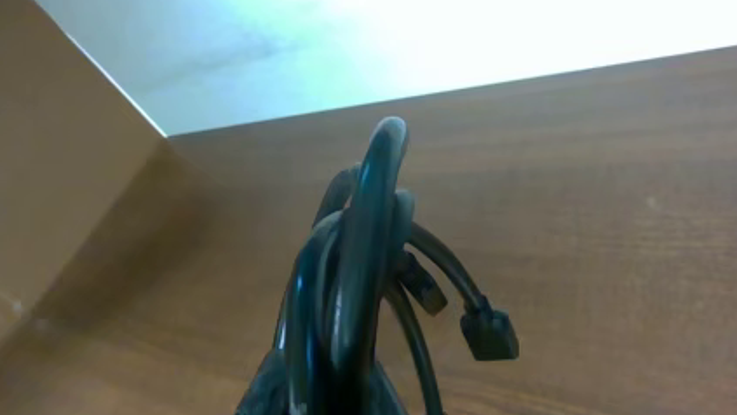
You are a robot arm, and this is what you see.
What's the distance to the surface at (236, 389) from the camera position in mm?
577
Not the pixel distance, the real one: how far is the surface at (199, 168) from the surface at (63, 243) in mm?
274
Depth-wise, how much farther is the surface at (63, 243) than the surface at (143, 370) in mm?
289
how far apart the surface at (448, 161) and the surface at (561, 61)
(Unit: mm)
170
